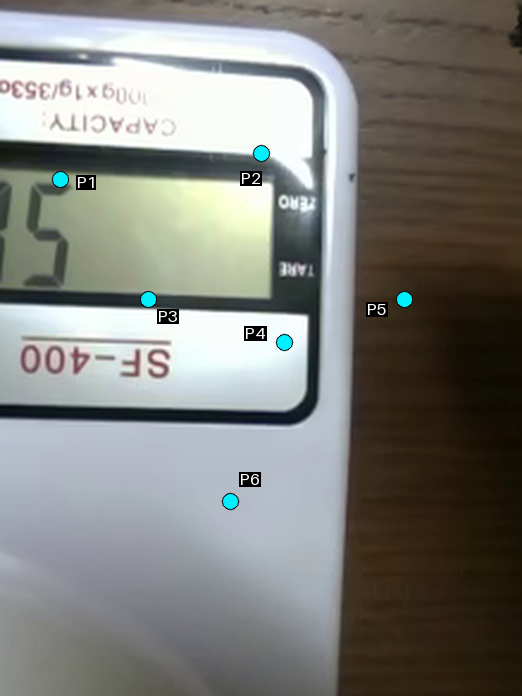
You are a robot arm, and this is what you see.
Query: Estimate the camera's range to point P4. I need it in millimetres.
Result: Depth: 122 millimetres.
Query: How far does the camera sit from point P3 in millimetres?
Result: I'd estimate 121 millimetres.
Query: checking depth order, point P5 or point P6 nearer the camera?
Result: It's point P6.
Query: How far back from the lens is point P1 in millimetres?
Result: Around 123 millimetres.
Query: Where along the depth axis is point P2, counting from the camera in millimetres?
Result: The camera is 124 millimetres from point P2.
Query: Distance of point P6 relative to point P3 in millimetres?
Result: 34 millimetres or so.
